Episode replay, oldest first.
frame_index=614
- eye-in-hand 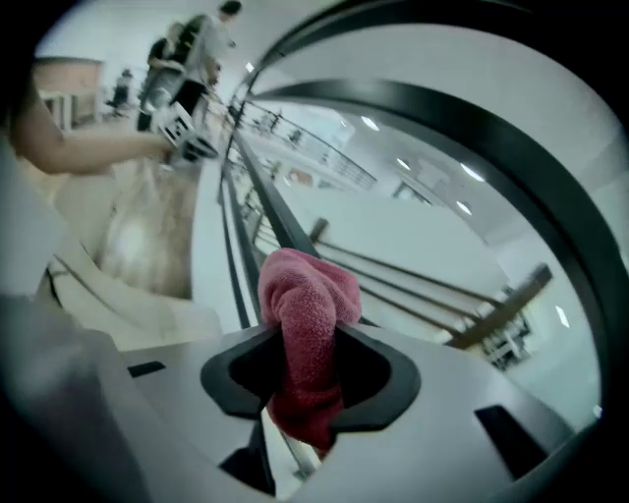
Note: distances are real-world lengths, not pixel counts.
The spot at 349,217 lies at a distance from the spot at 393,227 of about 2 feet.
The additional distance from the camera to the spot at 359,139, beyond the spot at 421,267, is 14 feet.
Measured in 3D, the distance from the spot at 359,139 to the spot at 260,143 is 14 feet.
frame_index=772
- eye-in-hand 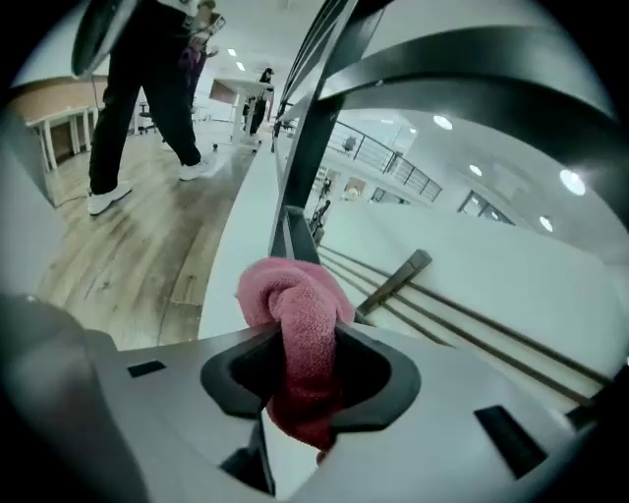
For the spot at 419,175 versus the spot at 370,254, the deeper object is the spot at 419,175.
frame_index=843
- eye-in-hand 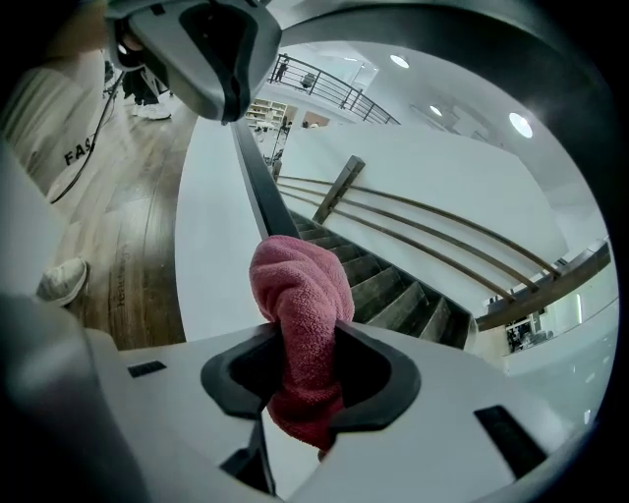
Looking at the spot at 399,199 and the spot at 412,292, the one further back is the spot at 399,199.
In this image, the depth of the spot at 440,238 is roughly 4 feet.
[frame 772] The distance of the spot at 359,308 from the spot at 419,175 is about 22 feet.
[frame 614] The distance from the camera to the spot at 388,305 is 5 feet.
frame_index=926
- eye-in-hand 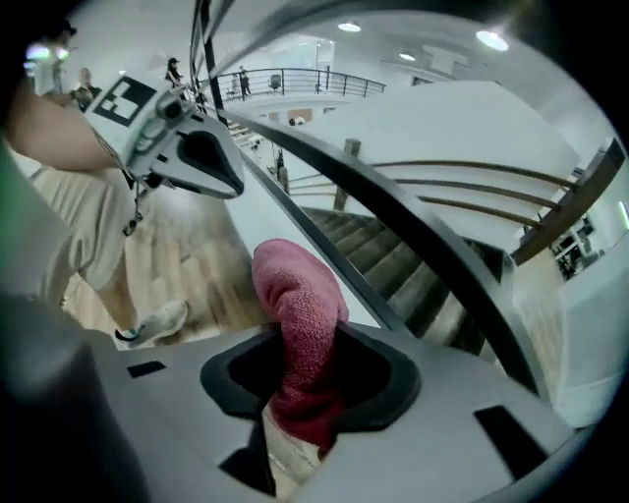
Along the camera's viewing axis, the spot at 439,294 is 3 feet out.
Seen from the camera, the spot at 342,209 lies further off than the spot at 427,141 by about 5 feet.
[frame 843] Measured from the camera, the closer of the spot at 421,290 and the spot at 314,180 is the spot at 421,290.
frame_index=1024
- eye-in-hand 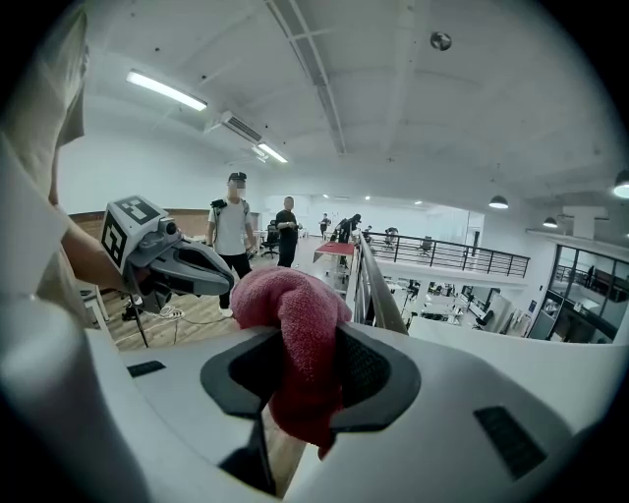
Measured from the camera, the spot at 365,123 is 9 feet away.
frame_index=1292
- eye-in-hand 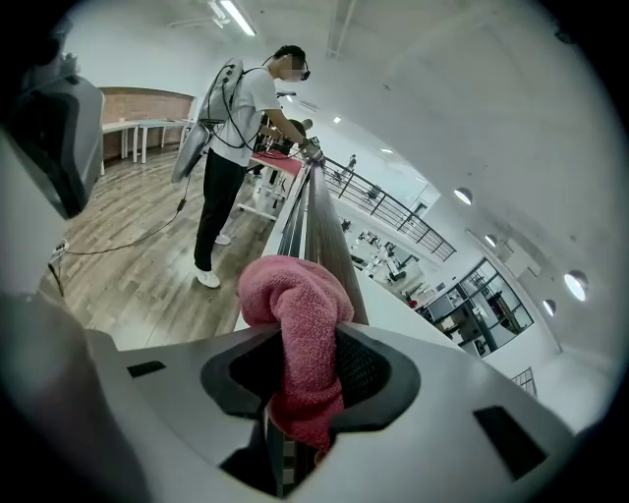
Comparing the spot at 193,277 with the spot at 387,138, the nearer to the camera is the spot at 193,277.
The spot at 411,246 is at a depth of 18 feet.
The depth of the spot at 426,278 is 22 feet.
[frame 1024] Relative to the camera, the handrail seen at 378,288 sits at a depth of 2 feet.
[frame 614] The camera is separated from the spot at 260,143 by 15 feet.
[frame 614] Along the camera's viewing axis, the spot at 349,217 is 7 feet out.
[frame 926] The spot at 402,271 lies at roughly 4 feet from the camera.
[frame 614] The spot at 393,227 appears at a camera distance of 5 feet.
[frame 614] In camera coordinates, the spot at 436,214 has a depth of 4 feet.
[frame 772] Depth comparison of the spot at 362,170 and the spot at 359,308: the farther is the spot at 362,170.
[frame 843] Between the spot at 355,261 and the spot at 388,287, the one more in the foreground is the spot at 388,287.
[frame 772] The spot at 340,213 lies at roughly 10 feet from the camera.
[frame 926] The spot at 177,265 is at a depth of 2 feet.
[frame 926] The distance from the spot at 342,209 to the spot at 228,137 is 8 feet.
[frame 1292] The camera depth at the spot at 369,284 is 8 feet.
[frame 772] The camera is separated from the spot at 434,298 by 4 feet.
